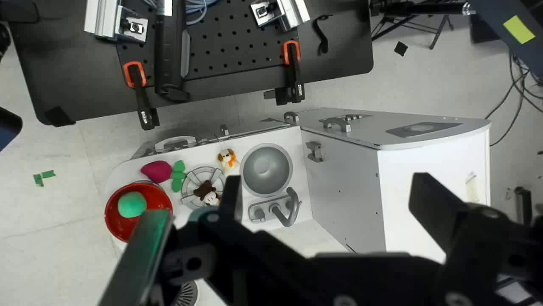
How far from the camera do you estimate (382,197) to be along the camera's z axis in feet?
2.092

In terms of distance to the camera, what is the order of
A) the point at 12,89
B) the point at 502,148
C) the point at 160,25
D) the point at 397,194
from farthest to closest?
the point at 502,148 > the point at 12,89 > the point at 397,194 > the point at 160,25

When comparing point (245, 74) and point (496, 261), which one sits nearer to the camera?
point (496, 261)

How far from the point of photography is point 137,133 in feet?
4.074

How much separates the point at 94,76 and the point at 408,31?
4.859 feet

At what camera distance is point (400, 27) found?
151.4cm

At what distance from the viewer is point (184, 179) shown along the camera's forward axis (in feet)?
2.852

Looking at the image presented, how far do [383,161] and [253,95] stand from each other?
2.753 feet

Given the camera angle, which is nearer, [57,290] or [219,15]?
[219,15]

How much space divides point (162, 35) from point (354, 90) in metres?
1.182

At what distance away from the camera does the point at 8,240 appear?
3.869 ft

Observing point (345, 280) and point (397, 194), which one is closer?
point (345, 280)

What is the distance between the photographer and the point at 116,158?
1.238 m

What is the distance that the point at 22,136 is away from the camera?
1.133m

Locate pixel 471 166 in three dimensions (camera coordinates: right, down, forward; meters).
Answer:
(0.431, 0.026, 0.677)

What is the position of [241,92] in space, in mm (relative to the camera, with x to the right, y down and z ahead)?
(-57, -112, 559)

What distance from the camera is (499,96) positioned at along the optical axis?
1.764 metres

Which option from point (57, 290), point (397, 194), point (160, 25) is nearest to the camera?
point (160, 25)

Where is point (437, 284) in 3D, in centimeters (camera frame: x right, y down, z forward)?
(4.1, 3.3, 7.9)

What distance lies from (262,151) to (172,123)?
52.5 cm

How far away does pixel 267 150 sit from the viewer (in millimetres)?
933

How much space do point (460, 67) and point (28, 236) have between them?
212.9 centimetres

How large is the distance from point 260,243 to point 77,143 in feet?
4.343
